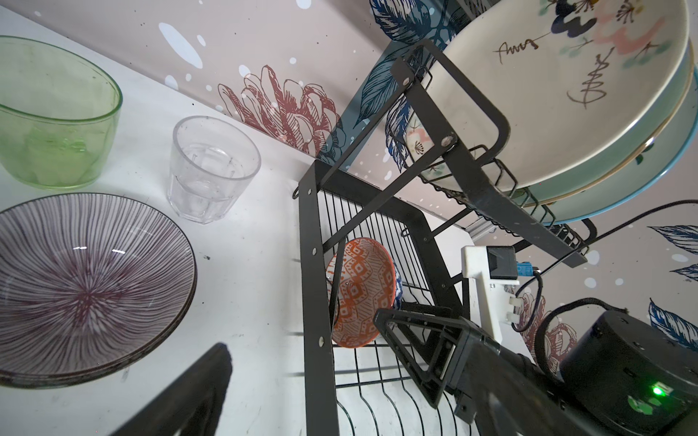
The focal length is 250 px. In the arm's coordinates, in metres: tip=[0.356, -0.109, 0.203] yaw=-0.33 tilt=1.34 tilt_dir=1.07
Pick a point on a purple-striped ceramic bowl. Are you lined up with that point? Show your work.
Purple-striped ceramic bowl: at (98, 264)
Where the gripper would land if lowered straight down: (205, 430)
Gap right in the image ≈ -0.122 m
Gap up in the image ≈ 0.084 m
Image right, in the arm's axes = (cos(yaw), sin(yaw)) = (cos(-0.33), sin(-0.33)) = (0.946, -0.324)
Image up, in the arm's axes = (-sin(yaw), cos(yaw)) = (0.324, 0.946)
Move = gap right * image right + gap up * image up = -0.122 * (0.946, -0.324) + 0.084 * (0.324, 0.946) = (-0.088, 0.119) m
Target = tip + move = (0.356, -0.109) + (-0.088, 0.119) = (0.268, 0.010) m
Length of the move = sqrt((-0.088)^2 + 0.119^2) = 0.148 m
Lined up (within 0.02 m)? 0.148 >= 0.02, so no
